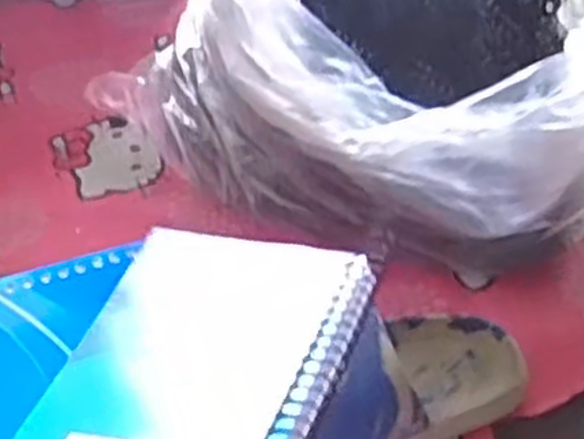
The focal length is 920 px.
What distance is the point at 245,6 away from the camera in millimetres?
557

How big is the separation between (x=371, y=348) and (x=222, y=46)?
224 millimetres

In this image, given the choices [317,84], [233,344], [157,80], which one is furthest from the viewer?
[157,80]

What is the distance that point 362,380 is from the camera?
1.575ft

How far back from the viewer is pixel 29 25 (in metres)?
0.783

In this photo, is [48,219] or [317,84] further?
[48,219]

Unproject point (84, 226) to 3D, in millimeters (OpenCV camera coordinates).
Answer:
(-141, 5, 621)

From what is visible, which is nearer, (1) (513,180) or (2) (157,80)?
(1) (513,180)

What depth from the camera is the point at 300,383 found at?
0.264m

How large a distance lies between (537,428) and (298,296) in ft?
0.923

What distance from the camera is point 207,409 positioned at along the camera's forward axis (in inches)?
10.26

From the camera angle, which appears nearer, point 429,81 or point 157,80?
point 429,81

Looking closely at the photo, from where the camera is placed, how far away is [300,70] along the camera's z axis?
0.533 meters

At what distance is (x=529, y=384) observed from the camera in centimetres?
53.7

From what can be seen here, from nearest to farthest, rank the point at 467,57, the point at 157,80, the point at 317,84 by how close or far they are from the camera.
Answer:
the point at 317,84
the point at 467,57
the point at 157,80

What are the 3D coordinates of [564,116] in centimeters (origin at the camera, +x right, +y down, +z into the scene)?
(15.9, -6.0, 54.1)

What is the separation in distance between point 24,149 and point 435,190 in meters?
0.314

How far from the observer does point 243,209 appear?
625 millimetres

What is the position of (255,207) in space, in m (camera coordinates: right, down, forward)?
(-0.025, -0.008, 0.621)

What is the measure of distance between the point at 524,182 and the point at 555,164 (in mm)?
27

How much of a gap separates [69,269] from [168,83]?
37.9 centimetres

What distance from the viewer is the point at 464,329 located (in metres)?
0.554

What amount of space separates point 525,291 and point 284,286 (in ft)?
1.105
